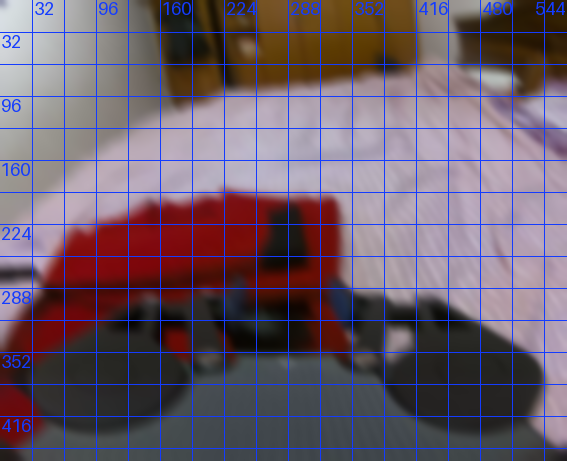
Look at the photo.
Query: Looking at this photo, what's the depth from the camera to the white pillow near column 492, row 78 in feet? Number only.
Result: 2.4
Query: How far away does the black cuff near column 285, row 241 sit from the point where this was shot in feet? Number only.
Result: 0.8
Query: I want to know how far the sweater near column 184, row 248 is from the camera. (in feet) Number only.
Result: 0.9
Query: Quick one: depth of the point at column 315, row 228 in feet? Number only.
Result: 0.9
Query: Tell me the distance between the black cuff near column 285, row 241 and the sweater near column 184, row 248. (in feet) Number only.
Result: 0.4
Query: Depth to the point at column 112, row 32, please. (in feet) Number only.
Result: 5.9
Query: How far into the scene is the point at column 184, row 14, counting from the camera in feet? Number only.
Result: 7.1
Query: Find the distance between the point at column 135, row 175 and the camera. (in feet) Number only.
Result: 1.9
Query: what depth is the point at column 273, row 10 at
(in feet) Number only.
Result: 6.5
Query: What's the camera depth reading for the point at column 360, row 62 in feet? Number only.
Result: 7.4
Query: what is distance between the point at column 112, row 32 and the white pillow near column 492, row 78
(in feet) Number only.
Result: 10.8
